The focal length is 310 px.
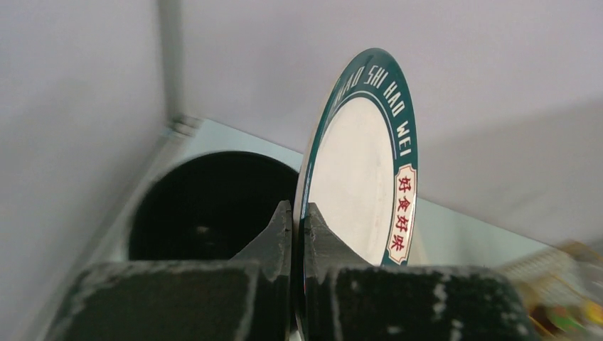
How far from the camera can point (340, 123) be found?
0.605 feet

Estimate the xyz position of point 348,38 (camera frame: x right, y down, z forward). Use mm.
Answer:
(78, -233, 535)

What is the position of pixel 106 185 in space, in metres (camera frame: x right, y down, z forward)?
(-0.362, 0.026, 0.556)

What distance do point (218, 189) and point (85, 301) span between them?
42.5cm

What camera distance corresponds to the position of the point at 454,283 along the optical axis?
0.109 ft

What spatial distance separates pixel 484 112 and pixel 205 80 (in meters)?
0.58

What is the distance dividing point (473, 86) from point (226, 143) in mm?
540

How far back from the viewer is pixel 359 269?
34 mm

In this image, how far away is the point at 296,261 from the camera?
0.345 feet

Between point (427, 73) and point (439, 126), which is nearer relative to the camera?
point (427, 73)

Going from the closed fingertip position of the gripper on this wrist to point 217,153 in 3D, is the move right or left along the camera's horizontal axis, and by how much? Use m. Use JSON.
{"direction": "left", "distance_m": 0.112}

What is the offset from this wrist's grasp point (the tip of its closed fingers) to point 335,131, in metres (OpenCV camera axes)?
(0.020, -0.042, 0.031)

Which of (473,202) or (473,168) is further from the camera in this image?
(473,202)

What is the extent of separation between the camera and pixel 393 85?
22.3 centimetres

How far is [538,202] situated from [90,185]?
987 mm

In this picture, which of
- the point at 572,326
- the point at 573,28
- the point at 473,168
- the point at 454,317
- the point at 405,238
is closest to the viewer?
the point at 454,317

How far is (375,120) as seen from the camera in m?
0.23

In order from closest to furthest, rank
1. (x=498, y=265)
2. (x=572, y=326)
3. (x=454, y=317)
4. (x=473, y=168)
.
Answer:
(x=454, y=317)
(x=572, y=326)
(x=473, y=168)
(x=498, y=265)

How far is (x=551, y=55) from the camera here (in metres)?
0.50

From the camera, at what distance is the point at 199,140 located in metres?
0.72

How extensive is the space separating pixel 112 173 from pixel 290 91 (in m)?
0.38

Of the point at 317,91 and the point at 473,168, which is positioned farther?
the point at 473,168

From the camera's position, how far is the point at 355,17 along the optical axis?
0.51 meters

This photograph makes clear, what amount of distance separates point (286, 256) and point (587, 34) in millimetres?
630

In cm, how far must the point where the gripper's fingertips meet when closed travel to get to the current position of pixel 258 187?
31.1

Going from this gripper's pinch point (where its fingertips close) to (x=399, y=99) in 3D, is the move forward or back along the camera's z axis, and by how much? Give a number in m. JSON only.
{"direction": "forward", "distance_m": 0.089}

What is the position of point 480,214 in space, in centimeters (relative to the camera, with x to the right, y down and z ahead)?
(48.9, 12.0, 84.1)
